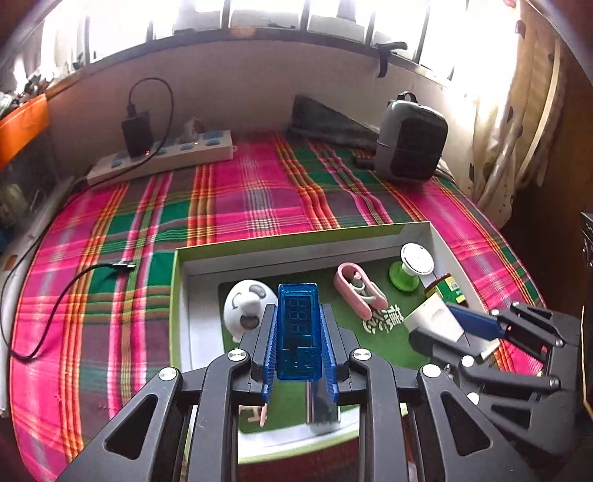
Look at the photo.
Input: Need the closer of point (383, 409) and point (402, 257) to the camera.
Output: point (383, 409)
Input: More than 10 in between the camera and the white round gadget at (245, 308)?
Output: no
Input: camera to the blue USB meter at (298, 326) distance pls
Answer in inches. Just the number.
Output: 4.3
Input: depth check: point (185, 328) vs the green-floored tray at (259, 242), which is farther
Output: green-floored tray at (259, 242)
Input: Tell me: point (337, 281) or point (272, 427), which is nearer the camera?
Output: point (272, 427)
Input: I want to know how far point (410, 185) is from the camera. Answer in inches. Just the number.
Output: 13.3
Input: In this picture, how far from the camera is point (472, 186) in inches? Just the number.
Output: 16.7
